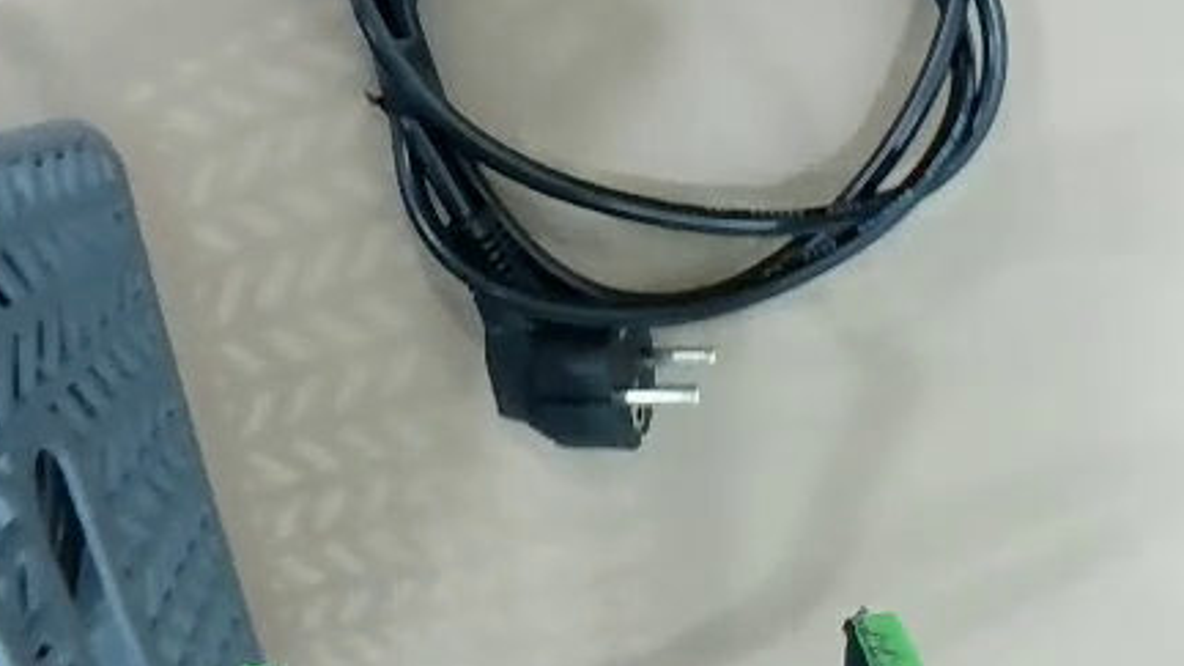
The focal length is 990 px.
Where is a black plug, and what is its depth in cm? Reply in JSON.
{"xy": [582, 385], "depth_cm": 23.1}
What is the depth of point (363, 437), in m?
0.266
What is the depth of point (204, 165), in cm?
23.5
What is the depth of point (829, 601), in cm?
29.6
